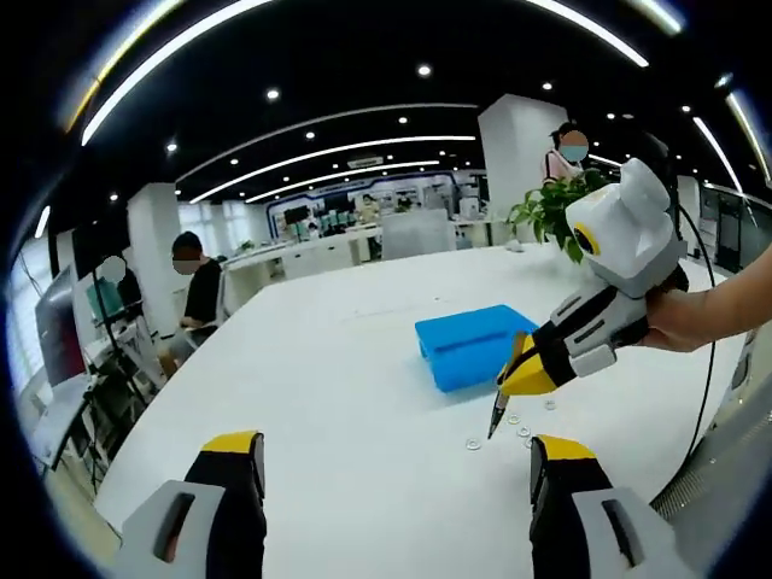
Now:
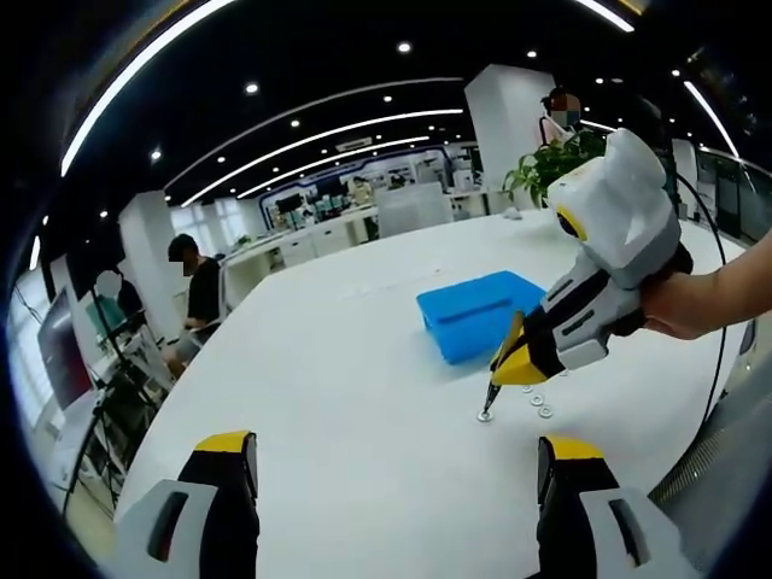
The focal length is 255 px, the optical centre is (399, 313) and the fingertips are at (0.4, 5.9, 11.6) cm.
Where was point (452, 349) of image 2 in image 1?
[447, 377]
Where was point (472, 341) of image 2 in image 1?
[466, 371]
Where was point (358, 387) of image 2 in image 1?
[352, 408]
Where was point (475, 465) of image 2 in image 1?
[467, 491]
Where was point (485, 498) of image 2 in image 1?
[473, 521]
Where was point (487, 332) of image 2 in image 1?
[482, 362]
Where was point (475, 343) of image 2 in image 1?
[470, 372]
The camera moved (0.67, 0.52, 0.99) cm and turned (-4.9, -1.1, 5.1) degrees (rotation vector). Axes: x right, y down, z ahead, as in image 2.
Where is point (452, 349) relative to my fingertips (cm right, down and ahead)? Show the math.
Same point in image 1: (447, 377)
Lens distortion: small
Without the rotation = (447, 377) rotated by (4.9, 1.1, -5.1) degrees = (456, 350)
Parallax in x = 456 − 452 = 4 px, too small to triangulate
Estimated depth ≈ 30.8 cm
Right of the camera = (x − centre x) × depth ÷ focal length = (452 − 399) × 30.8 ÷ 255 = 6.4 cm
Down from the camera = (y − centre y) × depth ÷ focal length = (349 − 313) × 30.8 ÷ 255 = 4.3 cm
Offset = (right, down, depth) − fingertips = (6.4, 4.3, 30.8) − (0.4, 5.9, 11.6) = (6.0, -1.6, 19.2) cm
Would the fingertips close on that exact spot? no
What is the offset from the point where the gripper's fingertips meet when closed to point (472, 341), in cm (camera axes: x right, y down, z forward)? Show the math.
Same point in image 1: (466, 371)
Lens distortion: small
Without the rotation = (466, 371) rotated by (4.9, 1.1, -5.1) degrees = (474, 342)
Parallax in x = 474 − 472 = 2 px, too small to triangulate
Estimated depth ≈ 30.9 cm
Right of the camera ≈ 9.0 cm
Down from the camera ≈ 3.6 cm
Offset = (right, down, depth) − fingertips = (9.0, 3.6, 30.9) − (0.4, 5.9, 11.6) = (8.6, -2.3, 19.3) cm
Would the fingertips close on that exact spot? no
